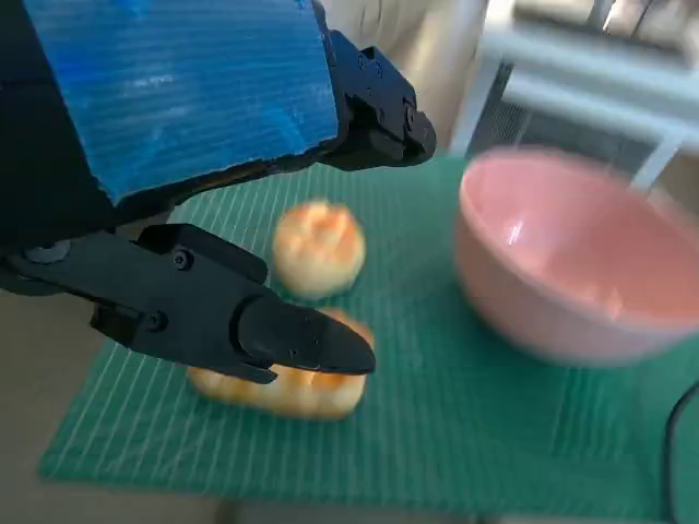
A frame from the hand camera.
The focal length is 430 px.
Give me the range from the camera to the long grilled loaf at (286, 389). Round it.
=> ~24 cm
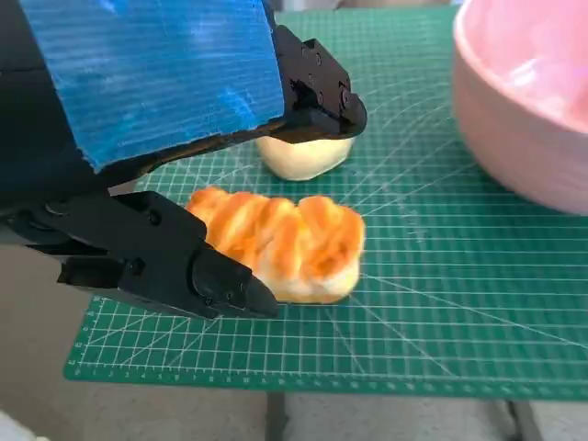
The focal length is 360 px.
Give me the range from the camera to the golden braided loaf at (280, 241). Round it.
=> ~20 cm
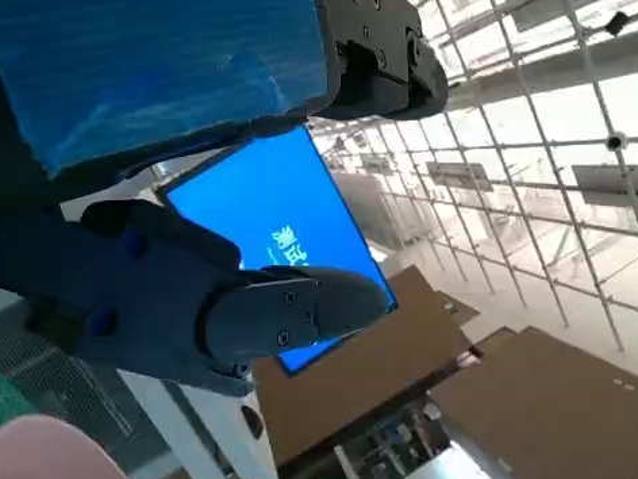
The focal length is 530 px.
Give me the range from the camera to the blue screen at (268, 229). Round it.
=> ~125 cm
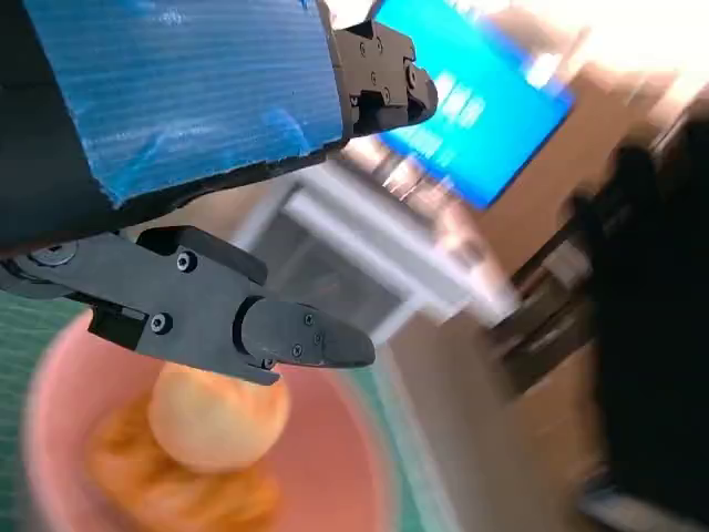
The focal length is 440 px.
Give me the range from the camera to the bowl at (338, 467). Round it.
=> ~30 cm
